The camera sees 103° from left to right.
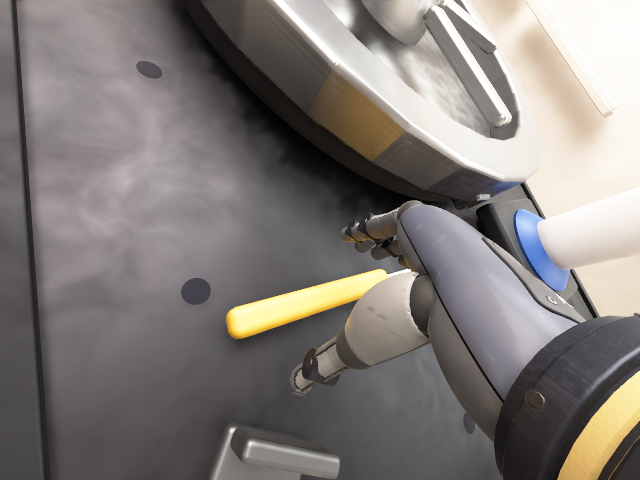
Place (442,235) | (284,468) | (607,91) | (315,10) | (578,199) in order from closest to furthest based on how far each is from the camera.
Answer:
(442,235) < (284,468) < (315,10) < (607,91) < (578,199)

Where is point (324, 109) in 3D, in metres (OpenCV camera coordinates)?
(0.006, -0.163, 0.316)

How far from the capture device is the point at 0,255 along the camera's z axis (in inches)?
7.12

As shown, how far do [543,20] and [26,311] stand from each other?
8.749 ft

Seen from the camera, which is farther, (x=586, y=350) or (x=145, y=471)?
(x=145, y=471)

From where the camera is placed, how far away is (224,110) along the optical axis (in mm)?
341

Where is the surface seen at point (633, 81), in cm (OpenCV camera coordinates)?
(190.0, -96.1, 153.4)

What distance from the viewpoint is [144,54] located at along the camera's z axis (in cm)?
31.0

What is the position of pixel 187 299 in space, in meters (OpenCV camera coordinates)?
(-0.125, 0.056, 0.239)

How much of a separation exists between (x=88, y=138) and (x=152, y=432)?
271mm

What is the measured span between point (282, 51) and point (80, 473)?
407 millimetres

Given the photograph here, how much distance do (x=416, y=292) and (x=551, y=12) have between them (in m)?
2.659

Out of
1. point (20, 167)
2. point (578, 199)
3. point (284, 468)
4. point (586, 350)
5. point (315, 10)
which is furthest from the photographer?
point (578, 199)

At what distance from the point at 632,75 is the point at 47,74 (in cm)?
265.0

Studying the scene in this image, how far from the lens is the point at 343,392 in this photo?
0.938 feet

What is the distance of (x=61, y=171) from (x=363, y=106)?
30.8 cm

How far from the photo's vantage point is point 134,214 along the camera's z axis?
0.243m

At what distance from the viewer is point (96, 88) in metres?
0.267

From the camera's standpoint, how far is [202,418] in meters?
0.215

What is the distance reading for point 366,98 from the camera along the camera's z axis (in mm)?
292

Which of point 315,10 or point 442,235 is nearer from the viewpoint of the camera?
point 442,235

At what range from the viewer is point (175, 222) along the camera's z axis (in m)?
0.260

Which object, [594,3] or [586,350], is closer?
[586,350]
